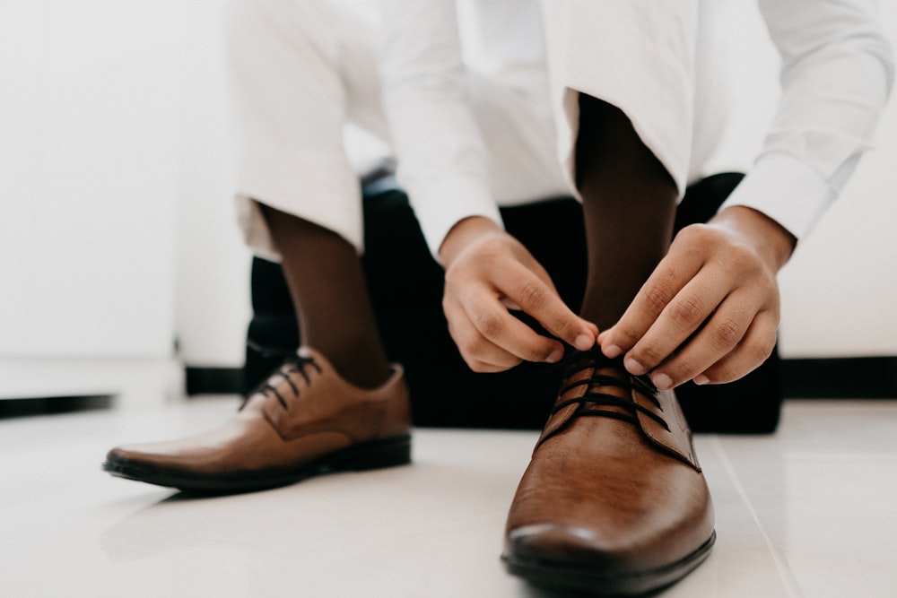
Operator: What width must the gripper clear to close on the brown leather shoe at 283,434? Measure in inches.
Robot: 3.7 inches
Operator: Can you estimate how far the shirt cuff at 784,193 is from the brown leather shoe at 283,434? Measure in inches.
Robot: 17.7 inches
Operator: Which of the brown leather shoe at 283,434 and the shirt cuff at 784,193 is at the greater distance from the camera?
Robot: the brown leather shoe
